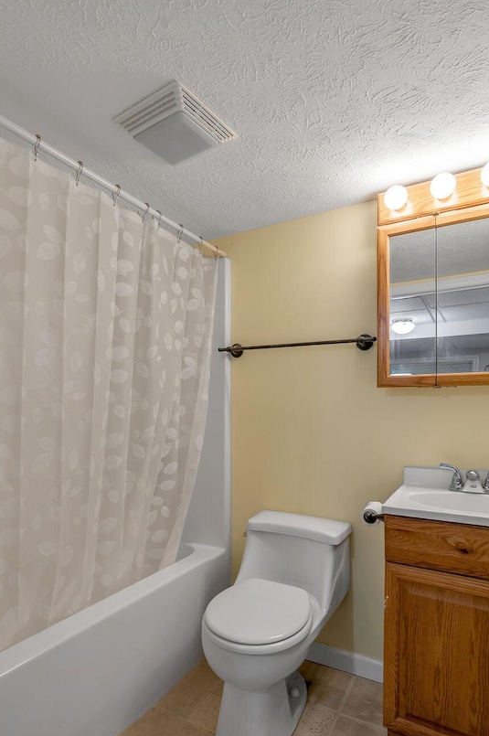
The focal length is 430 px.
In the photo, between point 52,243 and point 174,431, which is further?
point 174,431

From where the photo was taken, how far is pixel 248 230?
2.32 meters

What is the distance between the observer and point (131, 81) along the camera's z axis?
4.14ft

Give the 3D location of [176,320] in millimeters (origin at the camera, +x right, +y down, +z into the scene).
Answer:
(-306, -212, 1933)

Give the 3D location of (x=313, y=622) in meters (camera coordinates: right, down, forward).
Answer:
(0.26, 0.95, 1.55)

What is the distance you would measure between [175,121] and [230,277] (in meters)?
1.02

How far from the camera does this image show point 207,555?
2.09 metres

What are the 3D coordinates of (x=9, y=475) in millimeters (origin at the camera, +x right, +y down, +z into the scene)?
(-697, 321, 1243)

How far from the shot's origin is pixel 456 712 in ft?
4.26

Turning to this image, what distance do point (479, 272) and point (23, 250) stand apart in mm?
1642

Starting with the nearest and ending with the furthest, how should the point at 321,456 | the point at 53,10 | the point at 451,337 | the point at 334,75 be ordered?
the point at 53,10 → the point at 334,75 → the point at 451,337 → the point at 321,456

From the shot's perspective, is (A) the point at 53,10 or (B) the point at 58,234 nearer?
(A) the point at 53,10

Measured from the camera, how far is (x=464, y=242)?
173 cm

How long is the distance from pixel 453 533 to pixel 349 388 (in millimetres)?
795

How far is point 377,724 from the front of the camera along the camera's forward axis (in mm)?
1571

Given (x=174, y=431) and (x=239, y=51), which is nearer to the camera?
(x=239, y=51)

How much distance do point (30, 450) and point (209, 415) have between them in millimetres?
1118

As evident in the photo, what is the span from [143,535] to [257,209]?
157 cm

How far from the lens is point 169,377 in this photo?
187 centimetres

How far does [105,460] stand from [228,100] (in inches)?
50.6

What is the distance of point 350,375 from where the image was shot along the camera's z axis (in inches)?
77.9

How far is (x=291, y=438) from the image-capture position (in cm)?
211

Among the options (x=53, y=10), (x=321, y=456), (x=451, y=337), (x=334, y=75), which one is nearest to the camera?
(x=53, y=10)
